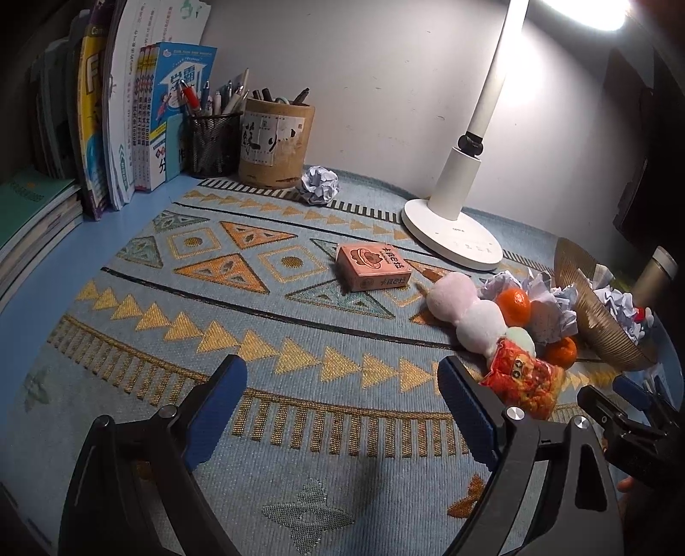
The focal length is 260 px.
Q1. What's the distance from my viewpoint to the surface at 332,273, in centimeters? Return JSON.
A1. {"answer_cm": 23}

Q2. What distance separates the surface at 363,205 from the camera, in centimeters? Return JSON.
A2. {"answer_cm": 35}

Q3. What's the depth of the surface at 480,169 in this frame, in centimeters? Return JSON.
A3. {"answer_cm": 36}

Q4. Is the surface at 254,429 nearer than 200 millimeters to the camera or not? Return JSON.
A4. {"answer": true}

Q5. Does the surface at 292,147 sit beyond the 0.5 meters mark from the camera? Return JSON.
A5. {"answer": false}

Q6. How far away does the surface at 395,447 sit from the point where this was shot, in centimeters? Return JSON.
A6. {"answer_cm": 13}

